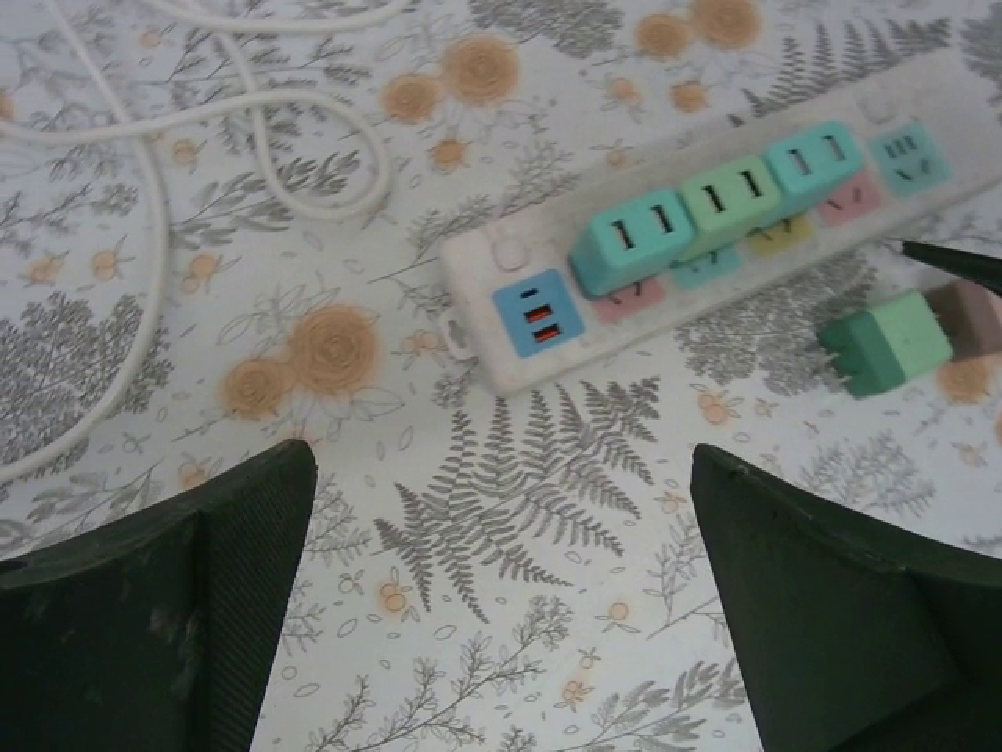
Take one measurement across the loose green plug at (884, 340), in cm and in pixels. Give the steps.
Physical size ≈ 4.1 cm
Edge pixels: (868, 307), (904, 383)
Size in pixels = √((904 - 868)² + (383 - 307)²) = 84 px
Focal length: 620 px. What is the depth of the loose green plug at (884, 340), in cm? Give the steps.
Depth = focal length · physical size / size in pixels = 620 · 4.1 / 84 = 30.3 cm
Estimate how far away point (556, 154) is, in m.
0.329
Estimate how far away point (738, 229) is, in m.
0.262
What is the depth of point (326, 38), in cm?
33.0
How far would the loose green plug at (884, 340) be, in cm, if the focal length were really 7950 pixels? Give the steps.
Depth = focal length · physical size / size in pixels = 7950 · 4.1 / 84 = 388.0 cm
